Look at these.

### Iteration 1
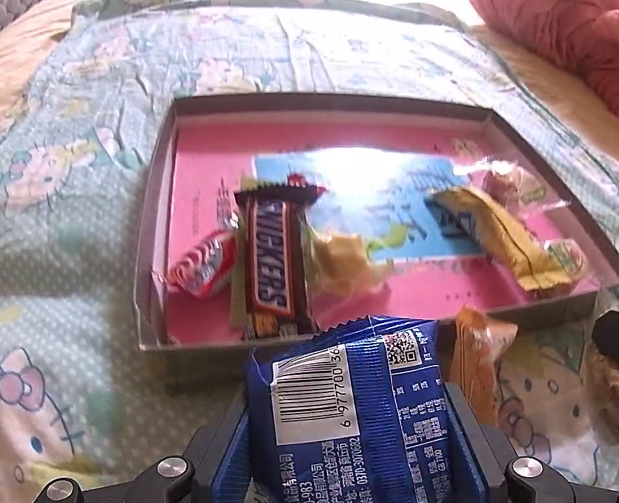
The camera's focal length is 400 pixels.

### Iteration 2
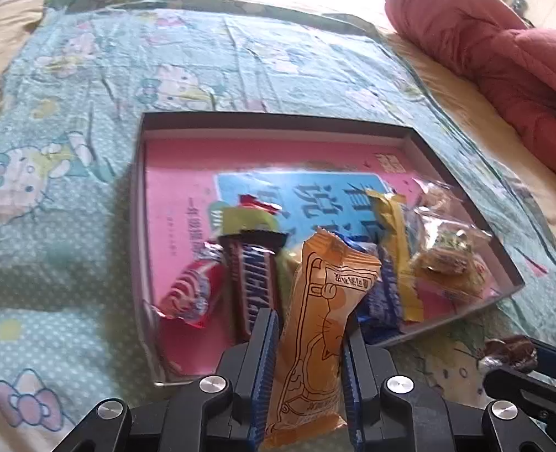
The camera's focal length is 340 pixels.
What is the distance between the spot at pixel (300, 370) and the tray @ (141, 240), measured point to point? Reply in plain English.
About 15.0 cm, straight-line.
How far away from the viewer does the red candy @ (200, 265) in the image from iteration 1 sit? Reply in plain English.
Looks like 18.5 cm.
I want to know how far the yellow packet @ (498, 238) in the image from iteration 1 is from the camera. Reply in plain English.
Close to 21.7 cm.
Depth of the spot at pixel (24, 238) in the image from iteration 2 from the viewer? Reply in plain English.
Somewhere near 18.8 cm.
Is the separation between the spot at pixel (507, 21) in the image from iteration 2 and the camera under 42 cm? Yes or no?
no
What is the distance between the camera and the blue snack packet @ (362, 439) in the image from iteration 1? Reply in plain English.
Roughly 9.1 cm.
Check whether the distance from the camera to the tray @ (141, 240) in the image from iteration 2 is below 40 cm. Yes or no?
yes
